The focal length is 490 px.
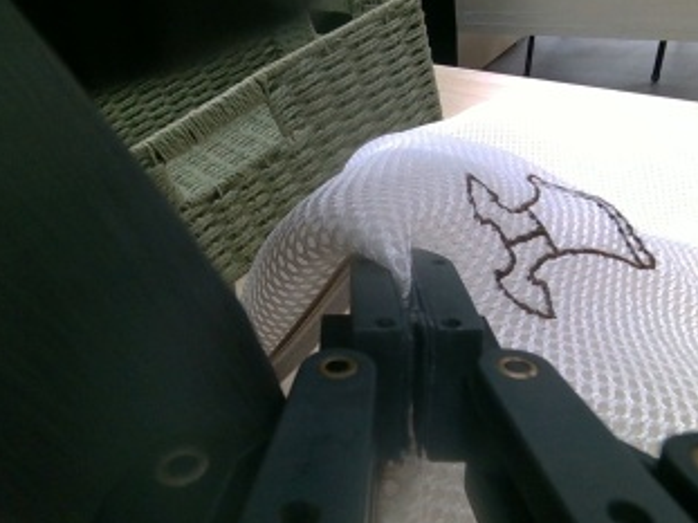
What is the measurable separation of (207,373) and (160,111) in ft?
1.70

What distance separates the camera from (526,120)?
15.55 inches

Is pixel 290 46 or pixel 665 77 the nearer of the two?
pixel 290 46

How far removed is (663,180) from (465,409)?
0.956 ft

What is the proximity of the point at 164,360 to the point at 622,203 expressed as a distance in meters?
0.30

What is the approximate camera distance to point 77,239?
6.1 cm

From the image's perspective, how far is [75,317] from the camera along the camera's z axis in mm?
62

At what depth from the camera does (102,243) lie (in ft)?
0.20

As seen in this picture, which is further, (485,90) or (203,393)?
(485,90)

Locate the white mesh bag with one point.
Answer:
(598,283)

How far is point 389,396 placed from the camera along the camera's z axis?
0.265 feet

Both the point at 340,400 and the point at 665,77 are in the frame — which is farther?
the point at 665,77

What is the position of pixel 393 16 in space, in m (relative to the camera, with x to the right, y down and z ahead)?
(0.033, -0.180, 0.358)

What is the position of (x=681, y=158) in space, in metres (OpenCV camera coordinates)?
(0.211, -0.066, 0.306)

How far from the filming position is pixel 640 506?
0.156 ft

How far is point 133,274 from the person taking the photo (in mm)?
65

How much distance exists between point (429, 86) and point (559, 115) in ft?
0.35

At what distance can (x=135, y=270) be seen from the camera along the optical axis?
0.07 meters
